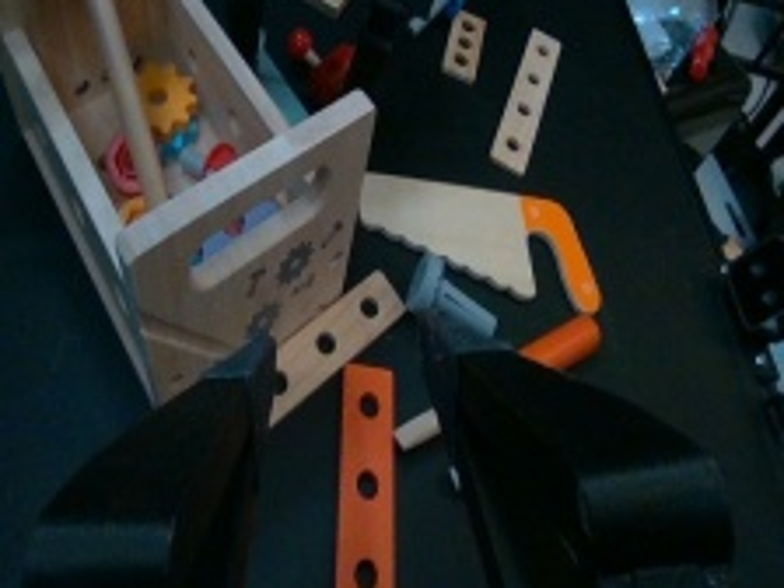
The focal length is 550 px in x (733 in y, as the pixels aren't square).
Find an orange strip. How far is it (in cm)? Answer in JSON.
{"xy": [365, 540], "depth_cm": 28.8}
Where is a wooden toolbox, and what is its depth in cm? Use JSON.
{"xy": [187, 281], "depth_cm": 22.7}
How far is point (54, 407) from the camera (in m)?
0.297
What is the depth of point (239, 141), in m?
0.358
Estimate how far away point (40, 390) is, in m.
0.301
